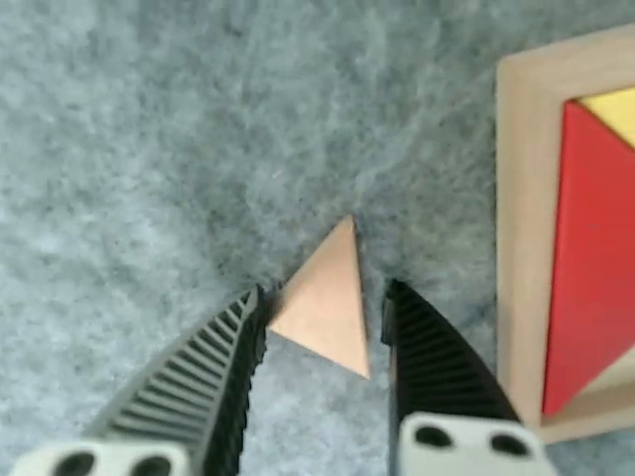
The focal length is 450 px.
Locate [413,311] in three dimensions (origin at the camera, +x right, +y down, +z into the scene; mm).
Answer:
(24, 17, 110)

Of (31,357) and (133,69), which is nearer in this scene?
(133,69)

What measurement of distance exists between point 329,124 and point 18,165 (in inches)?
2.76

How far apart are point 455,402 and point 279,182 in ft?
0.195

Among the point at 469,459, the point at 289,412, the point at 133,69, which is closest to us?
the point at 469,459

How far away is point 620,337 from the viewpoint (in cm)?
12.1

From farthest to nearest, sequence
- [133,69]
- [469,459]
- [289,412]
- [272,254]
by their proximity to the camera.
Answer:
[289,412] > [272,254] > [133,69] > [469,459]

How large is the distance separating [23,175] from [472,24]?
0.102 metres

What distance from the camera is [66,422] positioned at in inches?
5.50

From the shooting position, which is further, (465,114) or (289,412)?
(289,412)

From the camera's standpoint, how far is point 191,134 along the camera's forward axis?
98mm

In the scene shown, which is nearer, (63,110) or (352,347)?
(63,110)

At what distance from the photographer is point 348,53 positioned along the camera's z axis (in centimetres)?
9.2

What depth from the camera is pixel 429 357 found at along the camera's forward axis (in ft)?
0.314

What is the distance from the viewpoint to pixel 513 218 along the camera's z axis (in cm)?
10.4

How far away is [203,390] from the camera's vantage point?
8.8cm

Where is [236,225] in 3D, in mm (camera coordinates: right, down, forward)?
(-19, -4, 109)

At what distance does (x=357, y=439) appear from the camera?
0.148 meters

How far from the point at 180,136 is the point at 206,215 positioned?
0.020 metres

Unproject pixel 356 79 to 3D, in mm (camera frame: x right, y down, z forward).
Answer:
(8, -34, 94)

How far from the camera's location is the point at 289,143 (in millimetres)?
100

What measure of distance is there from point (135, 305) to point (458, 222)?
0.284 ft

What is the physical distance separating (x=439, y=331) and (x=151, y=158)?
0.076m
